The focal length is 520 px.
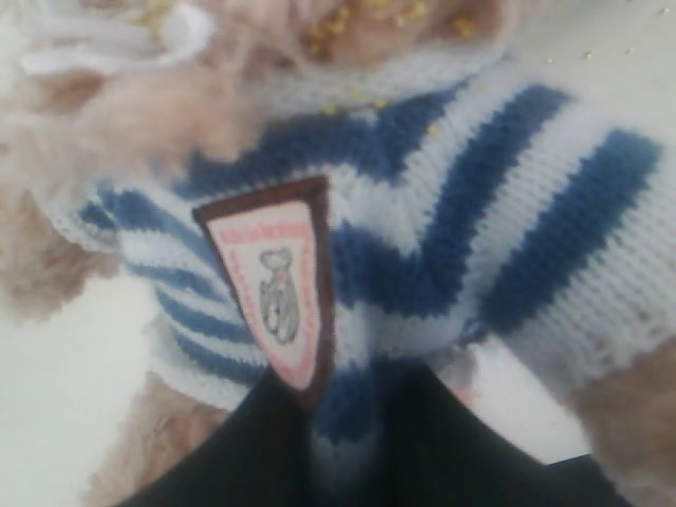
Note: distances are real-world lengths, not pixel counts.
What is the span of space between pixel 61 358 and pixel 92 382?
0.076 feet

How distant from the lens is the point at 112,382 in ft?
1.050

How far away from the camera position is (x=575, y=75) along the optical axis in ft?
0.780

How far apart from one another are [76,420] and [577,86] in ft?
1.133

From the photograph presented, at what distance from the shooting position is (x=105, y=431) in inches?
13.20

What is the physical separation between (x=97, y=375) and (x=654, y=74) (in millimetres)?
338

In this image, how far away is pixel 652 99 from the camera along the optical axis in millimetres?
238

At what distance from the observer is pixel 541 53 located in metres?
0.237

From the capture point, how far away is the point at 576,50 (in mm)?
235

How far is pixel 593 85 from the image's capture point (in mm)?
238

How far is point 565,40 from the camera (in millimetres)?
234

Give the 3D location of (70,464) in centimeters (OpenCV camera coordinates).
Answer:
(-17.6, 15.5, 34.8)

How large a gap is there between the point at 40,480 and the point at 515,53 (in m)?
0.395

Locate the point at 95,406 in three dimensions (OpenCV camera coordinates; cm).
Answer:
(-15.0, 11.0, 32.8)

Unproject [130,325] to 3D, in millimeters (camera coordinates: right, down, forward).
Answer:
(-120, 56, 305)

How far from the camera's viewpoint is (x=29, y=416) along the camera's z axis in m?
0.336
